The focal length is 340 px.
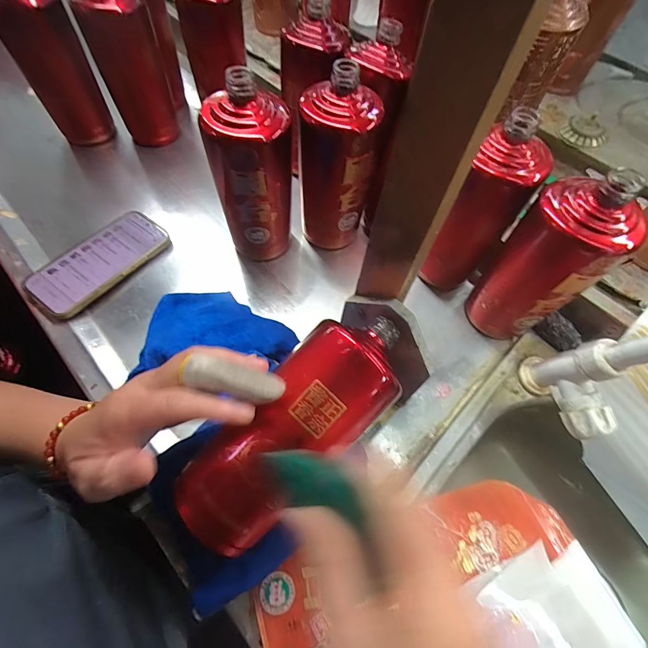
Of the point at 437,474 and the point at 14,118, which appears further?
the point at 14,118

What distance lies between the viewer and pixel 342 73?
30.3 cm

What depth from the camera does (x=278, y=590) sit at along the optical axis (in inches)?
10.85

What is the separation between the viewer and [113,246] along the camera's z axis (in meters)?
0.41

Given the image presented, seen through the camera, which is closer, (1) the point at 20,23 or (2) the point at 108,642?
(2) the point at 108,642

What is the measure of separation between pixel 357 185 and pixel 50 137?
0.51 metres

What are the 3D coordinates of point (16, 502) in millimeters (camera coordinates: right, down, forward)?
(-205, 119, 228)

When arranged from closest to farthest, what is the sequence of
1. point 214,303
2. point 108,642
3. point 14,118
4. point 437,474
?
point 108,642 → point 437,474 → point 214,303 → point 14,118

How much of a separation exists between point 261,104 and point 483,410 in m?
0.37

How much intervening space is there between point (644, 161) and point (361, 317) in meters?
0.50

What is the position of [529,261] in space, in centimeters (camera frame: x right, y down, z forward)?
(19.3, -5.9, 32.2)

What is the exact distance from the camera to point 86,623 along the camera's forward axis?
20.5 cm

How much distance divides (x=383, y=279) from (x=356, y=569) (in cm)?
18.8

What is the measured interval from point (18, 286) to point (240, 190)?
0.903 feet

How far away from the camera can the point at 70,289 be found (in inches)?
14.96

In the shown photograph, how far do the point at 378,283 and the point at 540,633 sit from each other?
0.30 meters

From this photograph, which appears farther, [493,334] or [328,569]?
[493,334]

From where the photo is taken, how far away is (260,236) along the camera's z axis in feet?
1.31

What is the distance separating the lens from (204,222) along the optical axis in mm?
478

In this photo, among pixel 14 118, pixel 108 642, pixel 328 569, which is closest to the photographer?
pixel 328 569

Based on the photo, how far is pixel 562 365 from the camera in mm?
329

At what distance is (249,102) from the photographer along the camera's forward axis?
0.962ft

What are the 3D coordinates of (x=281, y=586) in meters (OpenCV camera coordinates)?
(-0.034, 0.213, 0.277)
